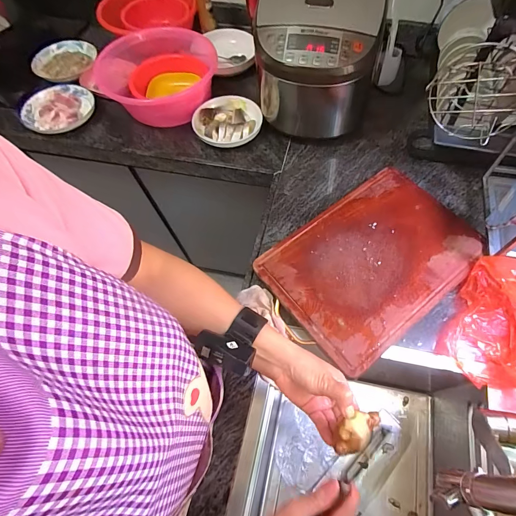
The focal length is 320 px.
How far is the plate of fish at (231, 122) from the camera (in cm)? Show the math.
Edges: (191, 122), (262, 122)
True span ~ 17.9 cm
Span in pixels = 262 - 191 = 71 px
Depth = focal length * true span / span in pixels = 320 * 17.9 / 71 = 80.7 cm
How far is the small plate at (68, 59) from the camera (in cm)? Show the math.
Edges: (31, 61), (94, 61)
True span ~ 18.3 cm
Span in pixels = 94 - 31 = 63 px
Depth = focal length * true span / span in pixels = 320 * 18.3 / 63 = 93.0 cm
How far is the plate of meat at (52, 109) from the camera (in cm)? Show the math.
Edges: (19, 118), (95, 102)
True span ~ 19.8 cm
Span in pixels = sqrt((95 - 19)**2 + (118 - 102)**2) = 78 px
Depth = focal length * true span / span in pixels = 320 * 19.8 / 78 = 81.2 cm
